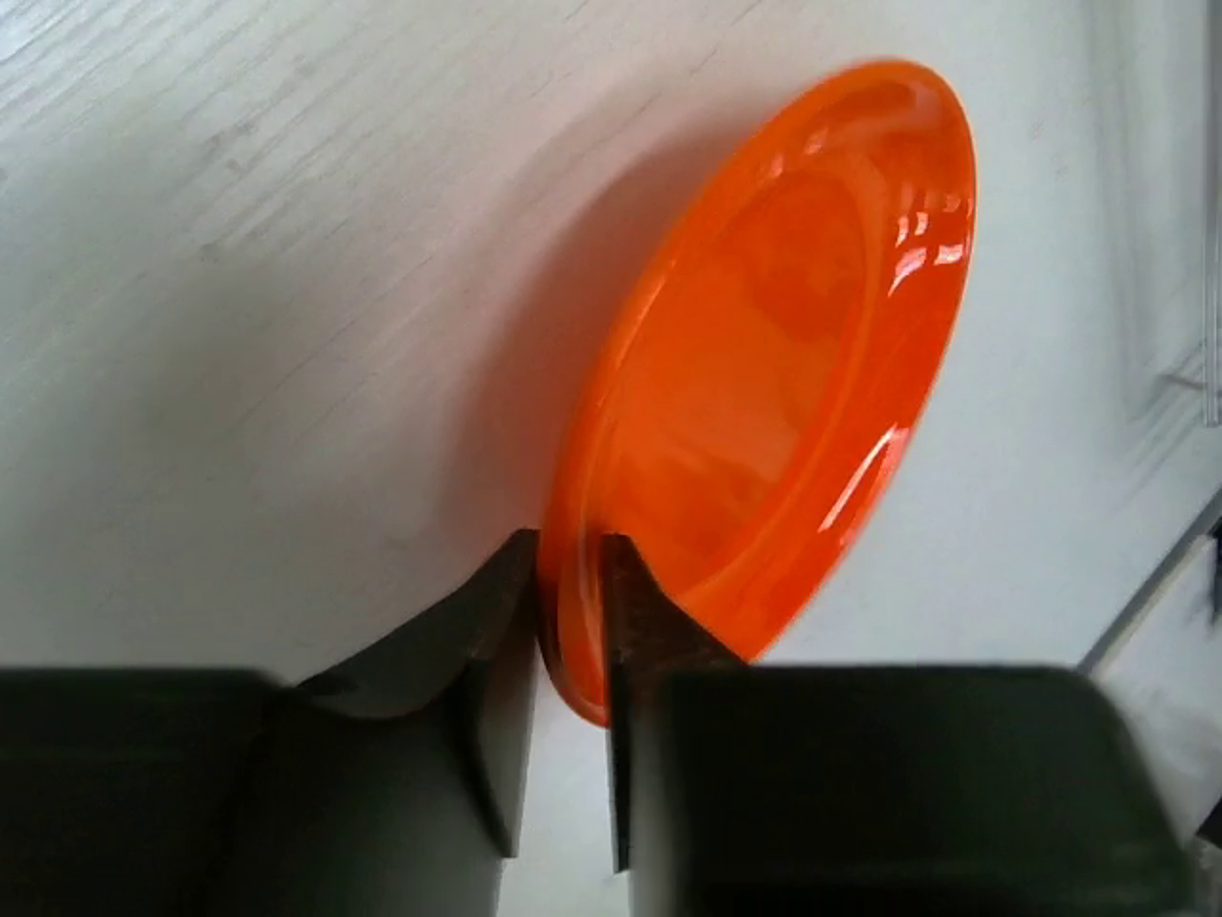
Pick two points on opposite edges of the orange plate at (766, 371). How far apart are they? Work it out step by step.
True size ≈ 15.6 cm
Edges: (588, 716), (925, 69)
Size in pixels = √((925 − 588)² + (716 − 69)²) = 730 px
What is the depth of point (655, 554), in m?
0.186
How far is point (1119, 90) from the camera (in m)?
0.239
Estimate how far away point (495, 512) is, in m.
0.167
